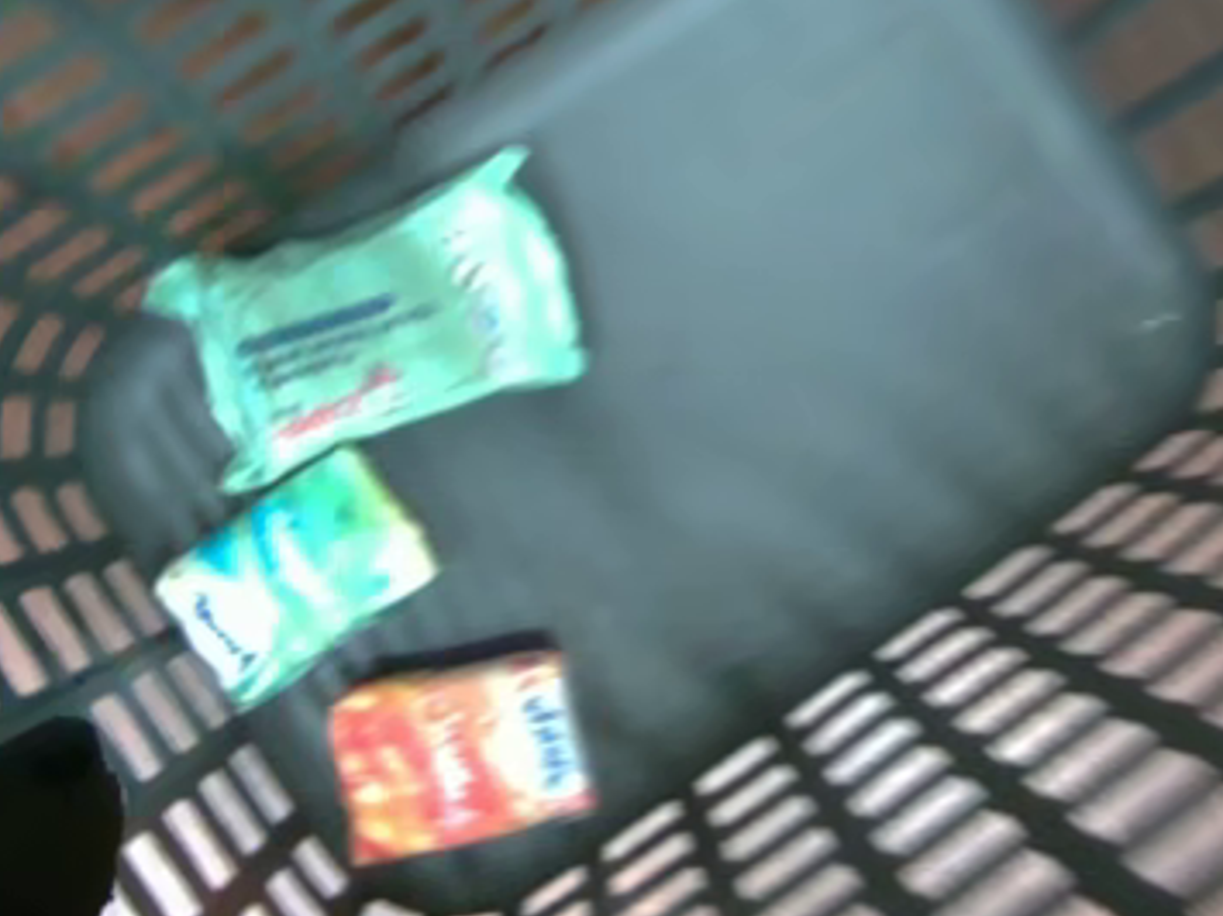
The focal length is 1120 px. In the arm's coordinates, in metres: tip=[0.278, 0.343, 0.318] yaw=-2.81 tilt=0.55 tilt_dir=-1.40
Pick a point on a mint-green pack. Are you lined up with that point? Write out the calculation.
Mint-green pack: pixel (370, 325)
Where the gripper would land: (582, 561)
Offset right in the picture ≈ -0.069 m
Offset up in the picture ≈ 0.076 m
Picture right, in the arm's axes = (cos(yaw), sin(yaw)) = (cos(-2.81), sin(-2.81)) = (-0.946, -0.326)
Picture up, in the arm's axes = (-sin(yaw), cos(yaw)) = (0.326, -0.946)
Move = offset right × picture right + offset up × picture up = -0.069 × (-0.946, -0.326) + 0.076 × (0.326, -0.946) = (0.090, -0.049) m
Target = tip + move = (0.278, 0.343) + (0.090, -0.049) = (0.368, 0.294) m
Length of the move = √(0.090² + (-0.049)²) = 0.102 m
Lined up (within 0.02 m)? 0.102 ≥ 0.02, so no
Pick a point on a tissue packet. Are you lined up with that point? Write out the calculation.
Tissue packet: pixel (315, 559)
Where the gripper would land: (582, 561)
Offset right in the picture ≈ -0.083 m
Offset up in the picture ≈ 0.002 m
Picture right, in the arm's axes = (cos(yaw), sin(yaw)) = (cos(-2.81), sin(-2.81)) = (-0.946, -0.326)
Picture up, in the arm's axes = (-sin(yaw), cos(yaw)) = (0.326, -0.946)
Move = offset right × picture right + offset up × picture up = -0.083 × (-0.946, -0.326) + 0.002 × (0.326, -0.946) = (0.079, 0.025) m
Target = tip + move = (0.278, 0.343) + (0.079, 0.025) = (0.357, 0.368) m
Length of the move = √(0.079² + 0.025²) = 0.083 m
Lined up (within 0.02 m)? 0.083 ≥ 0.02, so no
